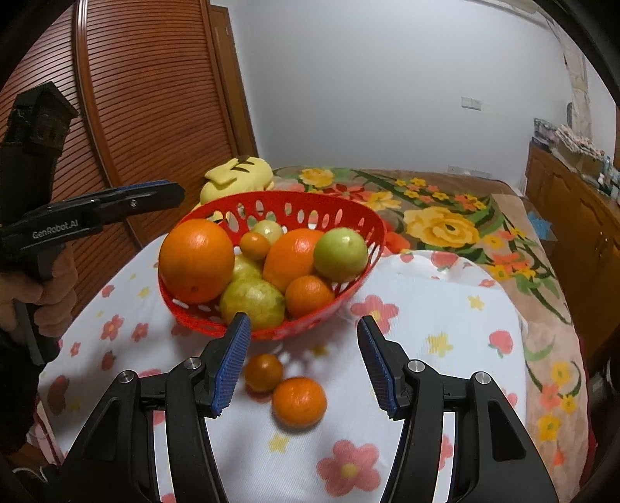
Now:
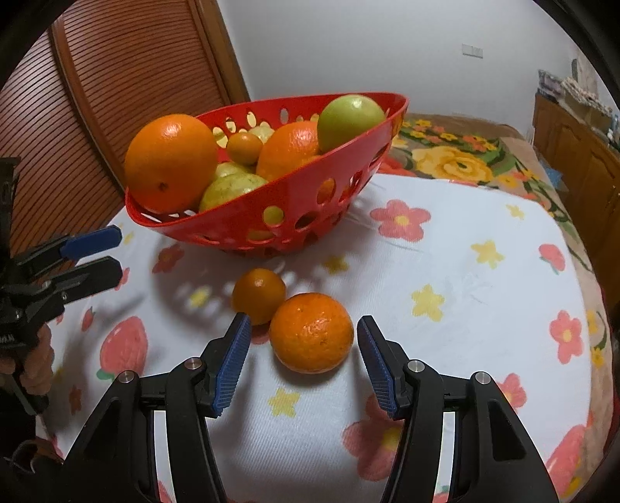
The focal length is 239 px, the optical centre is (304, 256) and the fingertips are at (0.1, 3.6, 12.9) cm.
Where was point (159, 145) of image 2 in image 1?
[191, 257]
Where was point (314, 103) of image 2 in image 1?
[315, 201]
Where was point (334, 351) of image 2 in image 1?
[314, 413]
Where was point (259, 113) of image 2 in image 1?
[267, 203]
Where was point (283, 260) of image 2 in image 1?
[281, 342]
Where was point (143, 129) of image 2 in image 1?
[175, 228]
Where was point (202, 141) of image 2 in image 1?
[224, 255]
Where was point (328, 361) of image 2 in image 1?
[310, 419]
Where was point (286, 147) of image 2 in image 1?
[288, 255]
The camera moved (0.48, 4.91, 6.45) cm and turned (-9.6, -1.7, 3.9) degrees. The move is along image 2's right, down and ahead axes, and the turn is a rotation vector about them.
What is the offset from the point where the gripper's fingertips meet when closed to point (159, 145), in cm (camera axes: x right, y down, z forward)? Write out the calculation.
Match in image 1: (191, 257)
Lens distortion: too large to triangulate
Estimated depth ≈ 12.4 cm
Right of the camera ≈ -9.6 cm
Down from the camera ≈ -7.3 cm
Offset = (right, down, depth) − fingertips = (-9.6, -7.3, 12.4) − (0.1, 3.6, 12.9) = (-9.7, -10.9, -0.5) cm
Would closing now pinch that exact spot? no
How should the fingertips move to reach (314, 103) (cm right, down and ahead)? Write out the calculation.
Match in image 1: (315, 201)
Lens distortion: too large to triangulate
Estimated depth ≈ 23.7 cm
Right of the camera ≈ 1.2 cm
Down from the camera ≈ -17.7 cm
Offset = (right, down, depth) − fingertips = (1.2, -17.7, 23.7) − (0.1, 3.6, 12.9) = (1.1, -21.3, 10.8) cm
Would closing now pinch that exact spot? no
